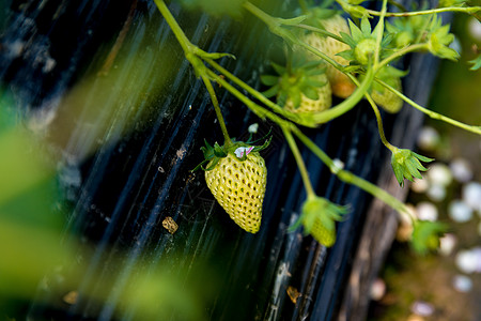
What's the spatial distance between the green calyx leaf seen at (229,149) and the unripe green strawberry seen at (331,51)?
8.3 centimeters.
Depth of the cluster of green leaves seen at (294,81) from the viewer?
30.4 centimeters.
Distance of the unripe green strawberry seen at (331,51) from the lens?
31.3 centimeters.
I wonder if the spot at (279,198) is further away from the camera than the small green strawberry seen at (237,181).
Yes.
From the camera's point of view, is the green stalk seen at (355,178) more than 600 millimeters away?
No.
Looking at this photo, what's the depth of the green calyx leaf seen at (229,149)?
26.6 centimeters.
